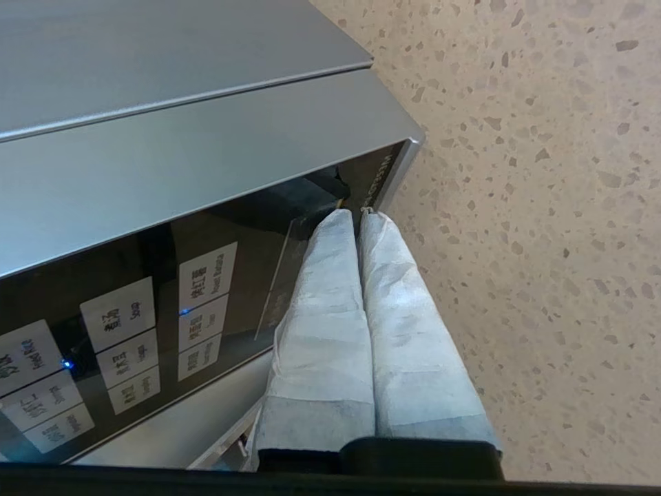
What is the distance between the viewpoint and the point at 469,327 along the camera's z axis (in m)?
0.225

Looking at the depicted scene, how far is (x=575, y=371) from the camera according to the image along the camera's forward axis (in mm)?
194

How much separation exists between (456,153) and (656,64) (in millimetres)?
72

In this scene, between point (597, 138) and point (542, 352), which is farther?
point (542, 352)

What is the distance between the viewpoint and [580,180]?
160 mm

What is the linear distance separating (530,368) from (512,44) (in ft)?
0.462

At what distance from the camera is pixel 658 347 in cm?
16.5

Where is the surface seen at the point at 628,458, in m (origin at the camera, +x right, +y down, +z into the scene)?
(0.128, 0.091, 0.195)

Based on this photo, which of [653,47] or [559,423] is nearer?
[653,47]

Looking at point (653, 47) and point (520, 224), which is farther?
point (520, 224)

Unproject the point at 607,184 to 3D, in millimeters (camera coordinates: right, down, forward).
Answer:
(94, -22, 154)

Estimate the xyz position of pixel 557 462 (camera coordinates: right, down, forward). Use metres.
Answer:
(0.112, 0.106, 0.223)

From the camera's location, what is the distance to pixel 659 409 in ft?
0.575

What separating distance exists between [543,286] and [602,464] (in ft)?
0.300

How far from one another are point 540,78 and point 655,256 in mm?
72

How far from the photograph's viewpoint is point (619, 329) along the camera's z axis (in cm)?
17.3

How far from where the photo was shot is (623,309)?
0.168 meters

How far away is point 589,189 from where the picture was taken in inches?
6.26

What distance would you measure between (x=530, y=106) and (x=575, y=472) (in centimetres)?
17.5

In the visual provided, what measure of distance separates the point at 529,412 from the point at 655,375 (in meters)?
0.066

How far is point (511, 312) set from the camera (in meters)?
0.203
